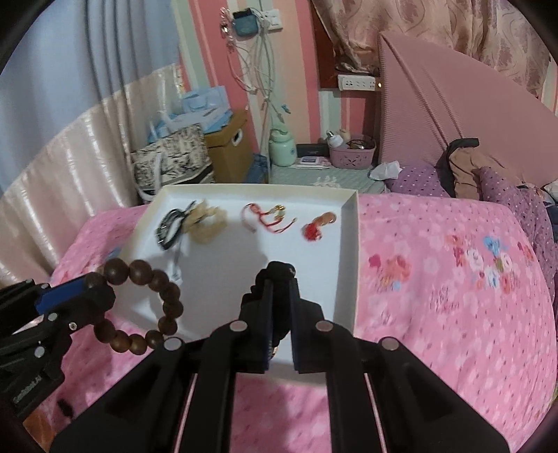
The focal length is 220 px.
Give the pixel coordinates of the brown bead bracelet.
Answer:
[139,307]

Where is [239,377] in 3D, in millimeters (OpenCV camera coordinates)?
(-41, 152, 178)

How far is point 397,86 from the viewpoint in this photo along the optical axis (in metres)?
0.540

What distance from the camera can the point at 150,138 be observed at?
0.631 metres

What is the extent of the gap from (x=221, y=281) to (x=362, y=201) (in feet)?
0.742

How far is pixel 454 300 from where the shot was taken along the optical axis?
17.9 cm

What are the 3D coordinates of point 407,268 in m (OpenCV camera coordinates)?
(0.154, 0.048, 0.222)

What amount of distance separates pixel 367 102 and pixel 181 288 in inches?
35.39

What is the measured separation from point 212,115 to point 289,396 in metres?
0.809

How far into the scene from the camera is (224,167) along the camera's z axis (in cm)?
72.3

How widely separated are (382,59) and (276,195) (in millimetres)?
661

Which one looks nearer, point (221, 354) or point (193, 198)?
point (221, 354)

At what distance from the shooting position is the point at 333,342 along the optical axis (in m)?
0.068

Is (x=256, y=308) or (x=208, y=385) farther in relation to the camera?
(x=256, y=308)

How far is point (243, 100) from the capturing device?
775 mm

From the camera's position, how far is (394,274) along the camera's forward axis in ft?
0.731

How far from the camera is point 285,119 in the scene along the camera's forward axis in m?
0.829

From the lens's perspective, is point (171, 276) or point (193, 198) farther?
point (193, 198)
